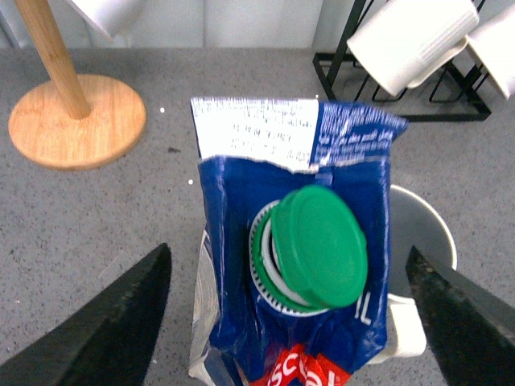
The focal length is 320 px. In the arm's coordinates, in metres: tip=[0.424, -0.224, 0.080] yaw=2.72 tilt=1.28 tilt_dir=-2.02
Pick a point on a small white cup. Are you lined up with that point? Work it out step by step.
Small white cup: at (491, 42)
Where the gripper would land, going straight down: (289, 256)
Offset right in the picture ≈ 0.240 m
Offset up in the picture ≈ 0.299 m
Picture right, in the arm's axes = (cos(yaw), sin(yaw)) = (cos(2.72), sin(2.72)) = (-0.912, 0.409)
Picture up, in the arm's axes = (-sin(yaw), cos(yaw)) = (-0.409, -0.912)
Move = offset right × picture right + offset up × picture up = 0.240 × (-0.912, 0.409) + 0.299 × (-0.409, -0.912) = (-0.341, -0.175) m
Target = tip + move = (0.424, -0.224) + (-0.341, -0.175) = (0.083, -0.399) m
Length of the move = √((-0.341)² + (-0.175)²) = 0.383 m
Lined up (within 0.02 m)? 0.383 ≥ 0.02, so no
